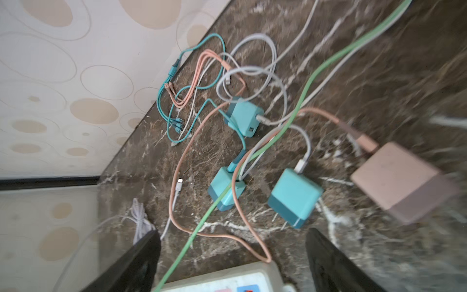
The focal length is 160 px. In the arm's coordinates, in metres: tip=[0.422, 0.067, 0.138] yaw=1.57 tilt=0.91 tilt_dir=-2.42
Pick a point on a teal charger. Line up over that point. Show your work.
Teal charger: pixel (295, 194)
Going straight down, the gripper lands at: (292, 209)
Gap right in the picture ≈ 0.004 m
Gap up in the picture ≈ 0.014 m
Picture right, in the arm's axes = (cos(yaw), sin(yaw)) = (cos(1.57), sin(1.57)) = (0.001, 1.000)
Picture up, in the arm's axes = (-sin(yaw), cos(yaw)) = (-1.000, 0.001)
Move = gap right * picture right + gap up * picture up = 0.004 * (0.001, 1.000) + 0.014 * (-1.000, 0.001) = (-0.014, 0.004) m
Target = tip + move = (0.422, 0.067) + (-0.014, 0.004) = (0.408, 0.071) m
Length of the move = sqrt((-0.014)^2 + 0.004^2) = 0.015 m
Already lined up (within 0.02 m)? 0.015 < 0.02, so yes
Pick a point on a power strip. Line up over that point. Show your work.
Power strip: pixel (256, 277)
Going straight down, the gripper lands at: (292, 209)
Gap right in the picture ≈ -0.043 m
Gap up in the picture ≈ -0.072 m
Picture right, in the arm's axes = (cos(yaw), sin(yaw)) = (cos(1.57), sin(1.57)) = (0.001, 1.000)
Picture up, in the arm's axes = (-sin(yaw), cos(yaw)) = (-1.000, 0.001)
Move = gap right * picture right + gap up * picture up = -0.043 * (0.001, 1.000) + (-0.072) * (-1.000, 0.001) = (0.072, -0.043) m
Target = tip + move = (0.422, 0.067) + (0.072, -0.043) = (0.494, 0.024) m
Length of the move = sqrt(0.072^2 + (-0.043)^2) = 0.084 m
Already lined up (within 0.02 m)? 0.084 >= 0.02, so no
